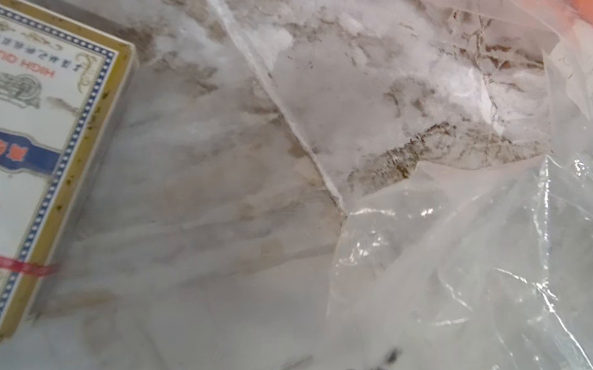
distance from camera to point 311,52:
180 mm
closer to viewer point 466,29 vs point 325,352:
Point 325,352
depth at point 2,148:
136 mm
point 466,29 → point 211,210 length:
142 mm
